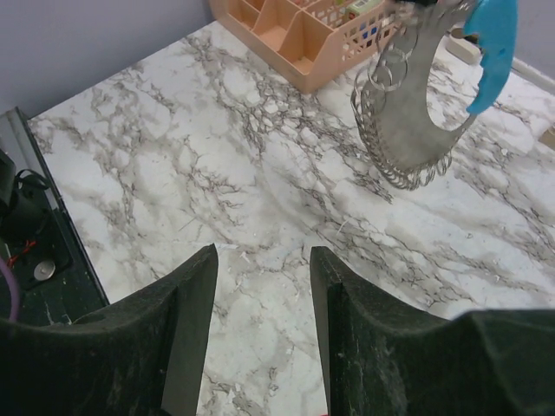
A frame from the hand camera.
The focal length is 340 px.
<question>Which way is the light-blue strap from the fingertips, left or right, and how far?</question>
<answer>My estimate is 14.2 cm right.</answer>
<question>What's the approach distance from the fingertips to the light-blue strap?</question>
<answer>Close to 14.0 cm.</answer>
